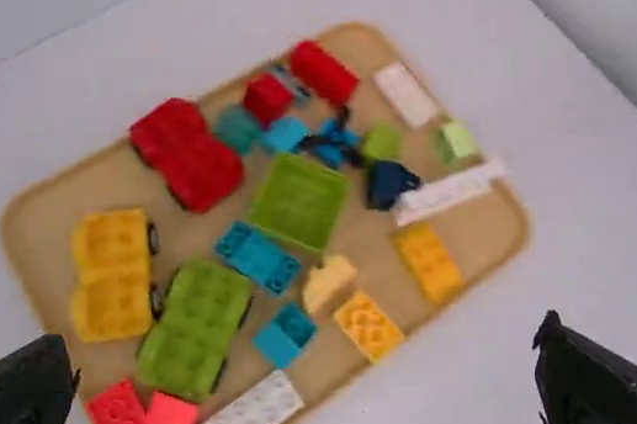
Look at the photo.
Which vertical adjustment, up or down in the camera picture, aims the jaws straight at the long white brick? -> down
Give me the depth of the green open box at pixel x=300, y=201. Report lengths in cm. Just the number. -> 38.7
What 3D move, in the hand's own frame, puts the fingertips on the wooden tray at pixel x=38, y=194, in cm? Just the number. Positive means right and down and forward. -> [-21.6, 10.9, 27.7]
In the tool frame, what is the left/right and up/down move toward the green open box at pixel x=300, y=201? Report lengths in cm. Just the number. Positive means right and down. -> [-0.2, 11.3]
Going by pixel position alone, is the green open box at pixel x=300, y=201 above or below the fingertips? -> above
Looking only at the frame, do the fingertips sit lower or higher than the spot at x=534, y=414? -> higher
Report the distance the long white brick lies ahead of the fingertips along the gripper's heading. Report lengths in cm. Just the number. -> 16.1
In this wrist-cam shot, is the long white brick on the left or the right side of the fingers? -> left
